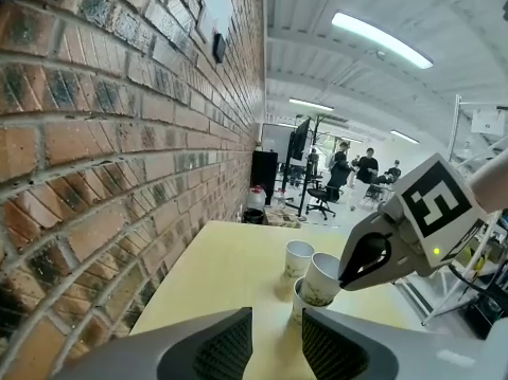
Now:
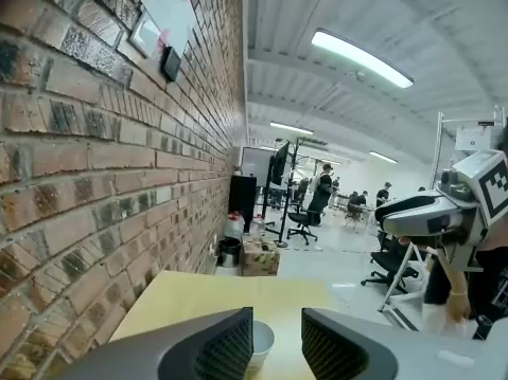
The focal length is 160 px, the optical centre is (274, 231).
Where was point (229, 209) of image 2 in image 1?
[251, 183]
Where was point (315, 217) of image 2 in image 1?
[334, 193]
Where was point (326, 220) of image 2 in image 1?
[344, 198]
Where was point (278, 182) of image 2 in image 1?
[298, 158]
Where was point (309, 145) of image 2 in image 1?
[329, 122]
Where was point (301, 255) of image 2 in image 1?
[320, 229]
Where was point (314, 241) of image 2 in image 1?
[332, 217]
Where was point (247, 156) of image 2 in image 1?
[267, 132]
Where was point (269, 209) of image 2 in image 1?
[288, 185]
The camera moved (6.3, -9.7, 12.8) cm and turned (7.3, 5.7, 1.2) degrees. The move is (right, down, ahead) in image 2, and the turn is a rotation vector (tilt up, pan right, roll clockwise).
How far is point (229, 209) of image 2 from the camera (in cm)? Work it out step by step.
Match in image 1: (251, 183)
Lens distortion: small
With the camera's turn undone = (251, 183) rotated by (-7.3, -5.7, -1.2) degrees = (235, 204)
Parallax in x = 235 - 229 = 6 px, too small to triangulate
Depth by eye ≈ 252.1 cm
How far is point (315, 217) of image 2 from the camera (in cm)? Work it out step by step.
Match in image 1: (334, 193)
Lens distortion: small
With the camera's turn undone = (334, 193) rotated by (-7.3, -5.7, -1.2) degrees = (315, 214)
Parallax in y = 214 - 217 = -3 px, too small to triangulate
Depth by eye ≈ 294.2 cm
